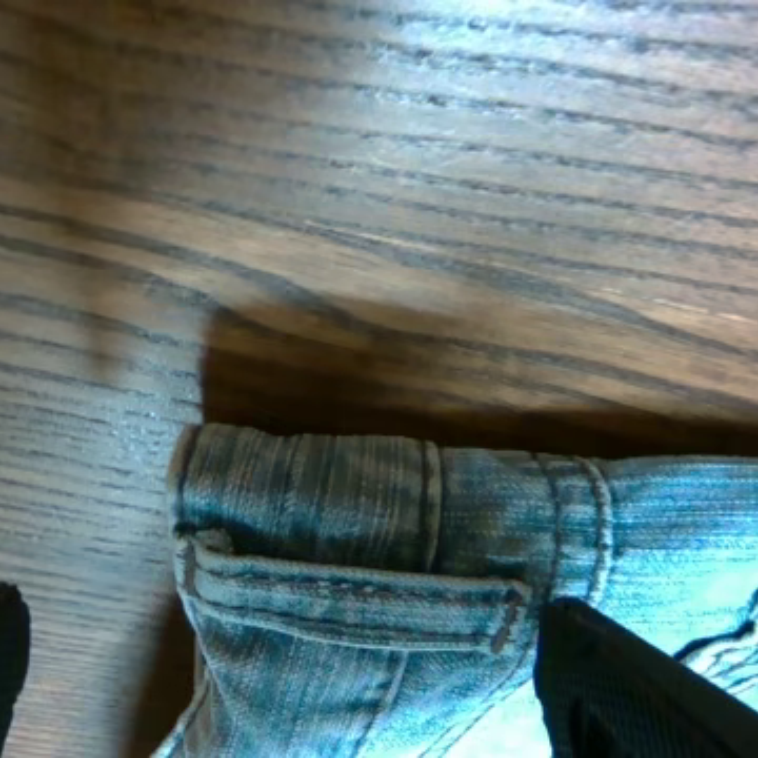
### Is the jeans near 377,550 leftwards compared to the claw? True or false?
false

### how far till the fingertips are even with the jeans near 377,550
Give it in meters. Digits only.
0.006

